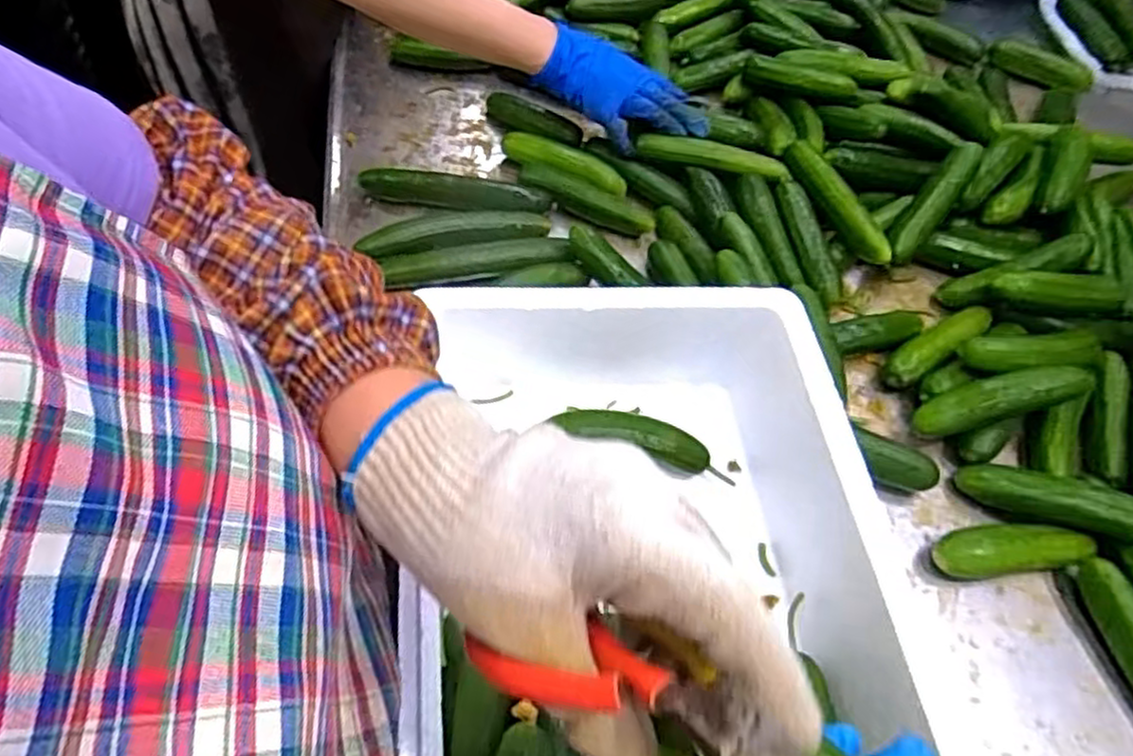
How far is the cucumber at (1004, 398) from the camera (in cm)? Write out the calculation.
Endpoints: (912, 424), (1093, 372)
Real size ≈ 14.1 cm
Apparent size = √((1093 - 912)² + (424 - 372)²) = 188 px
Focal length ≈ 720 px
Depth = focal length × real size / apparent size = 720 × 14.1 / 188 = 54.0 cm
